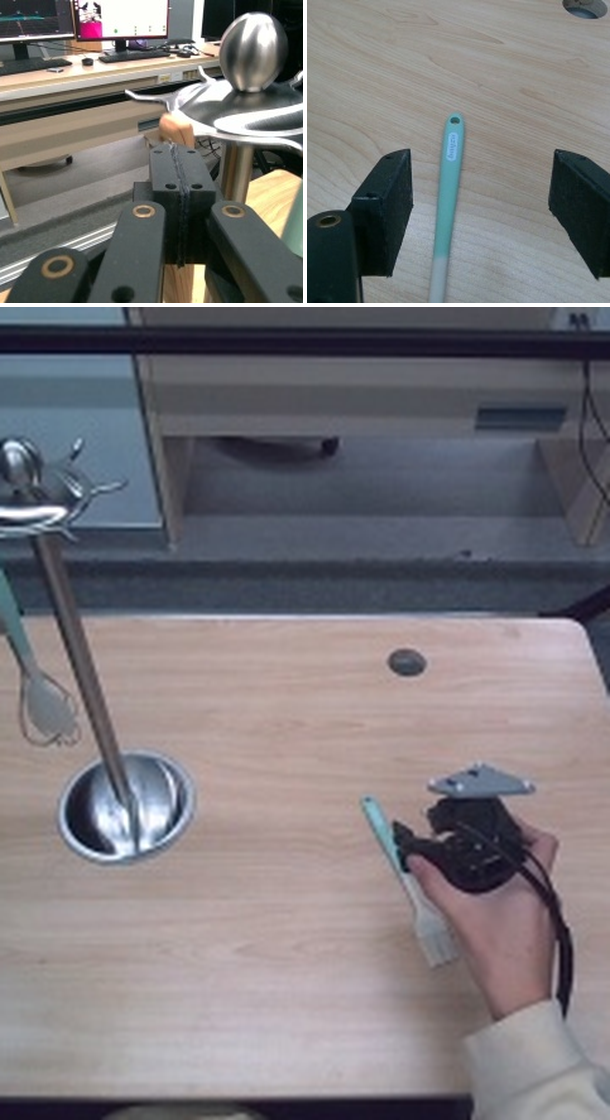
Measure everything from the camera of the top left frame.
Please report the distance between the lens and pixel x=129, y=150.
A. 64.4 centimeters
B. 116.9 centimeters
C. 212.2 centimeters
C
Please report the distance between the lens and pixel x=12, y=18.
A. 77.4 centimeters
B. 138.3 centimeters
B
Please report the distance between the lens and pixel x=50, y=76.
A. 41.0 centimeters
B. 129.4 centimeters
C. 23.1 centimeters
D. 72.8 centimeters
B
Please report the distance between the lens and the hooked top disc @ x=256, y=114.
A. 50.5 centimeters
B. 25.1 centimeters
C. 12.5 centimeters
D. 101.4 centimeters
C
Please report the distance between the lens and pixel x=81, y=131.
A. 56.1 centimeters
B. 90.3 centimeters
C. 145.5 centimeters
C
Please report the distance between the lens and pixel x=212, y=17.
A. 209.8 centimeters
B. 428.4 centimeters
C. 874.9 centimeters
A
